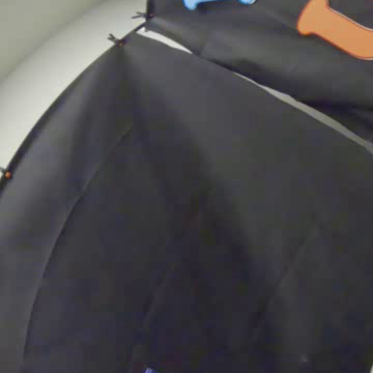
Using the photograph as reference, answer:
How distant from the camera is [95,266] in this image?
45.64 inches

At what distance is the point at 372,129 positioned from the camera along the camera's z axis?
100.4cm

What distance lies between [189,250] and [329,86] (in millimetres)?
743

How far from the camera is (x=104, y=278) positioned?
114.8 centimetres

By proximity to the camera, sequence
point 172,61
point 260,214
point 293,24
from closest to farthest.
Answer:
point 293,24 → point 260,214 → point 172,61

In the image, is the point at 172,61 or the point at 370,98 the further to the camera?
the point at 172,61

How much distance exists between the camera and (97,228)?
3.888 feet

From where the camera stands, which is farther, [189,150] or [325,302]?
[189,150]

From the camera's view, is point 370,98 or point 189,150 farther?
point 189,150

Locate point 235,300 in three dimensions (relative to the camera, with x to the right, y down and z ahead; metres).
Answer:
(0.143, 0.418, 1.045)

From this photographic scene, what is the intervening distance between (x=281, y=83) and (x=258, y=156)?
32.1 cm

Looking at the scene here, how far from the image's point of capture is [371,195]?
97.7cm

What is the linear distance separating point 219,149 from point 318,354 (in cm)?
85.2

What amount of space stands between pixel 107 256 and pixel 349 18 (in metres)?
1.09

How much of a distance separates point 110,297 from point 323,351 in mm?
771

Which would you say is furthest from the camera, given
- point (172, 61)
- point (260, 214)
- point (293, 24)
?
point (172, 61)

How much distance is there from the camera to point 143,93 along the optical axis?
1.26m

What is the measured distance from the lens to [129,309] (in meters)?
1.12

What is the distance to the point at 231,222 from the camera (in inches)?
42.76

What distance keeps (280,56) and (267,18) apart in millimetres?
169

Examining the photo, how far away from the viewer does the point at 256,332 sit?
1013 mm

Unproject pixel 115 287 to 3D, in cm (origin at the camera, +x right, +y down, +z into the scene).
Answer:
(-27.4, 36.3, 113.8)

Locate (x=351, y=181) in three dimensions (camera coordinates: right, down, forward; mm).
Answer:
(526, -25, 1004)
